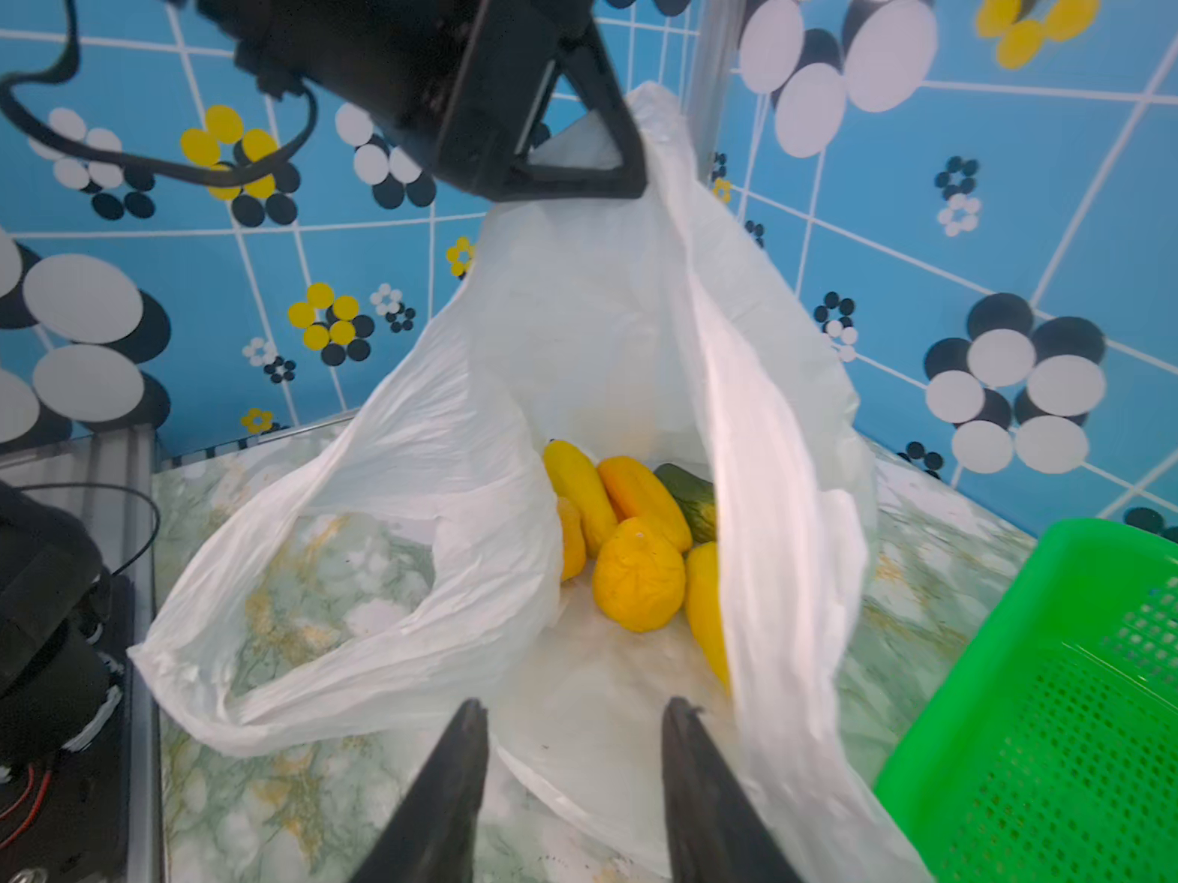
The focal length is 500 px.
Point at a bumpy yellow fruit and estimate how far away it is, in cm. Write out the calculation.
Position in the image: (575, 554)
Edges: (570, 501), (574, 576)
Size in the image = √((574 − 570)² + (576 − 501)²) = 75 px
Physical size ≈ 5.8 cm
Distance from the camera = focal length × physical size ÷ size in the image = 500 × 5.8 ÷ 75 = 38.7 cm
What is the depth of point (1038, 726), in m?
0.35
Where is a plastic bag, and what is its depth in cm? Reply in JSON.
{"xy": [570, 304], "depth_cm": 26.0}
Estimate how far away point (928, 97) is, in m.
0.51
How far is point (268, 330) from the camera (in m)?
0.55
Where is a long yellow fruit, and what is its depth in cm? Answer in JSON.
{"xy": [575, 479], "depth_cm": 44.5}
